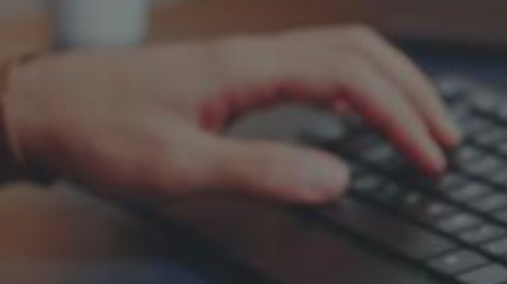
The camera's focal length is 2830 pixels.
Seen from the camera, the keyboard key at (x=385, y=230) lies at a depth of 43.6 inches.
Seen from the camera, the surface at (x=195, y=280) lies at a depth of 43.9 inches.
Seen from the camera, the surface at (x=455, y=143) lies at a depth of 46.7 inches.
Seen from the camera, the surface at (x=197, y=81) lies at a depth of 47.5 inches.
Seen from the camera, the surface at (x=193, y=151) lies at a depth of 45.9 inches.
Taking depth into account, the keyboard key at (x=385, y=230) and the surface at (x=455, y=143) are 3.5 inches apart.
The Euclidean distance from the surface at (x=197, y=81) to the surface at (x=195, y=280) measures 4.9 inches.
